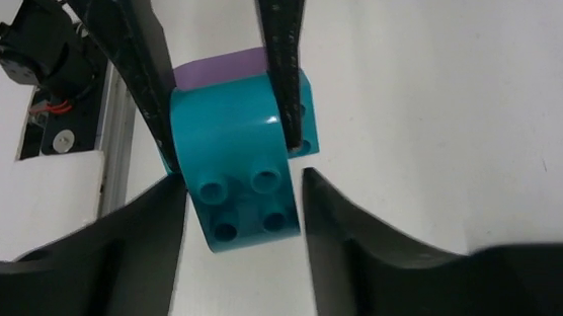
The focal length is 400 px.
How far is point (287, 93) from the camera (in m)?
0.122
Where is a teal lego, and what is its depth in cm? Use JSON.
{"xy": [237, 155], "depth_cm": 12.1}
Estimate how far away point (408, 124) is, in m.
0.407
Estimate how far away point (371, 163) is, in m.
0.401
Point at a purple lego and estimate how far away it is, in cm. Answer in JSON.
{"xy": [217, 67], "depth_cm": 15.6}
